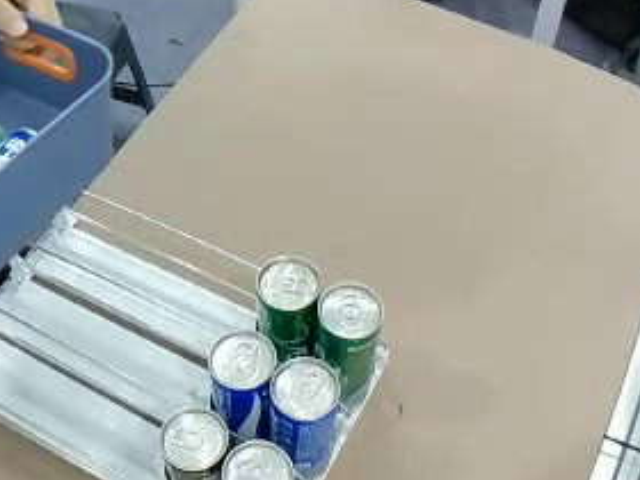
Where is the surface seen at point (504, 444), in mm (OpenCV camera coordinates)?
(173, 183, 732)

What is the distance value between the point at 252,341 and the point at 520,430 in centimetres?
28.7

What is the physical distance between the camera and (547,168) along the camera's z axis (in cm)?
93.5

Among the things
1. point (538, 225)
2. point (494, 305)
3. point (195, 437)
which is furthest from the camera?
point (538, 225)

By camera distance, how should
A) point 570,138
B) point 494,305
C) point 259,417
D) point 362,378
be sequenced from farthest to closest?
point 570,138 → point 494,305 → point 362,378 → point 259,417

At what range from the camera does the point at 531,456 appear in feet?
2.384

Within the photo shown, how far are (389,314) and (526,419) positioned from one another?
0.168 m

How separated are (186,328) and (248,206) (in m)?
0.161

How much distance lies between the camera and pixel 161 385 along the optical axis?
73.8 centimetres

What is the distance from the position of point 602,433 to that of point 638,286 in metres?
0.182

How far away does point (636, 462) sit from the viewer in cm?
87.4

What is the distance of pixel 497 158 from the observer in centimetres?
93.5

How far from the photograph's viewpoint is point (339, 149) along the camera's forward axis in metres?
0.926

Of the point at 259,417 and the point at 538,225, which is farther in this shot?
the point at 538,225

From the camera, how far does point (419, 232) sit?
0.866m

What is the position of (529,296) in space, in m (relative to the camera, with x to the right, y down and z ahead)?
(0.216, 0.053, 0.828)

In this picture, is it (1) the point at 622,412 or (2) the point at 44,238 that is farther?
(1) the point at 622,412

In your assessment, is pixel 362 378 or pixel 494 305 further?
pixel 494 305

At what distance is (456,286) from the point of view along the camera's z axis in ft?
2.719

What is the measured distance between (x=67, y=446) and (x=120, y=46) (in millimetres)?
1274

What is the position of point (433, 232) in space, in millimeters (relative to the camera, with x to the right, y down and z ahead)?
(120, -10, 867)

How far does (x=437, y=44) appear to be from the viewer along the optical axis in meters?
1.047

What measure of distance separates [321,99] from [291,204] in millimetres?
167
